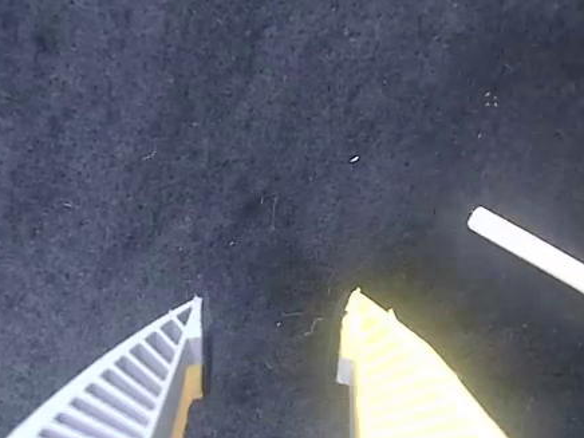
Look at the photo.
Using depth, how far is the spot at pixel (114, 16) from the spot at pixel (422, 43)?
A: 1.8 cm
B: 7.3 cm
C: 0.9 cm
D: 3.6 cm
B: 7.3 cm
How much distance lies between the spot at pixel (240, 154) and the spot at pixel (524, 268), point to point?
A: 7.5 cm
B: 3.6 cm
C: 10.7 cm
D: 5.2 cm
A: 7.5 cm
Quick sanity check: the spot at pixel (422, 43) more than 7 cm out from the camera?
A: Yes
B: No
A: Yes
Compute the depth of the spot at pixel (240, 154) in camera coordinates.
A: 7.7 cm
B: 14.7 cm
B: 14.7 cm
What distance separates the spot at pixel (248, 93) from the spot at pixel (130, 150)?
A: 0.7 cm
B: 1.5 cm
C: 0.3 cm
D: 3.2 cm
D: 3.2 cm
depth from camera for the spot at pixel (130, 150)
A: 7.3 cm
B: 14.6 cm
B: 14.6 cm
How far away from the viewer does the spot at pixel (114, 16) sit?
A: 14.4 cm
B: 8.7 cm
A: 14.4 cm
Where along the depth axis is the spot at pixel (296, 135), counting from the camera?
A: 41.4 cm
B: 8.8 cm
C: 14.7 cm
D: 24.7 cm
C: 14.7 cm
